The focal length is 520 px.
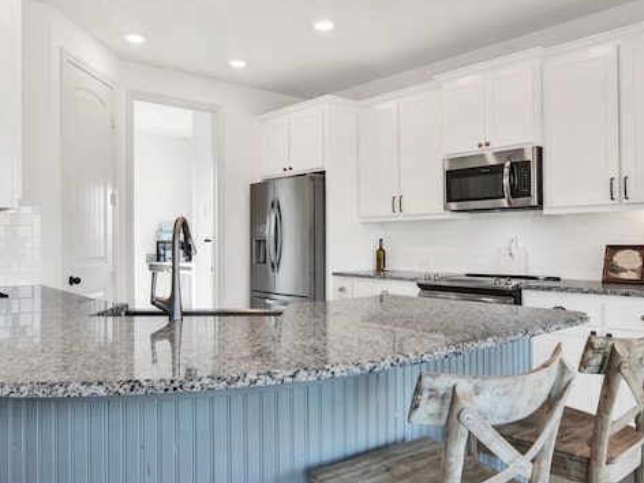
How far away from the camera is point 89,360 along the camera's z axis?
1.08m

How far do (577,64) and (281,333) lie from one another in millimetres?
2780

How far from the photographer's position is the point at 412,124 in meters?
4.21

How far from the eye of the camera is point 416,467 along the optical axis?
4.26 feet

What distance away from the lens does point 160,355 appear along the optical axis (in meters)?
1.13

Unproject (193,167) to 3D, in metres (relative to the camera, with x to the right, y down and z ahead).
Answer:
(-1.50, -0.87, 5.99)

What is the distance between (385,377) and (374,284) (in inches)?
106

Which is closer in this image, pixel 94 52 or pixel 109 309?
pixel 109 309

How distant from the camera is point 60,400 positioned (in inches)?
44.6

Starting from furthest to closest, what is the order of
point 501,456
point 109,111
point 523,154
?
point 109,111
point 523,154
point 501,456

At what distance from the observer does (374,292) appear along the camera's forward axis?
4183 millimetres

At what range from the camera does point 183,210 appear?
830 cm

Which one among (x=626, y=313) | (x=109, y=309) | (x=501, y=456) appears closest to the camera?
(x=501, y=456)

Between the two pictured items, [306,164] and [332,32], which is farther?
[306,164]

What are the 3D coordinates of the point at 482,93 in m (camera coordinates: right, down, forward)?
(1.14, -1.05, 3.64)

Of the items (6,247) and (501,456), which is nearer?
(501,456)

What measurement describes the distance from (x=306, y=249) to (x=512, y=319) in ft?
9.61

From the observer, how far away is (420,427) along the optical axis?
162cm

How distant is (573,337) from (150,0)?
325 cm

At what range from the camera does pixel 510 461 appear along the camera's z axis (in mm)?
1038

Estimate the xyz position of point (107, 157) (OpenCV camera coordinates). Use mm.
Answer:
(-1663, -652, 4000)

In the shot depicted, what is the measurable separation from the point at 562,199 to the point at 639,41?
3.23 ft

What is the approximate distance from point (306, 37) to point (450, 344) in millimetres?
3112
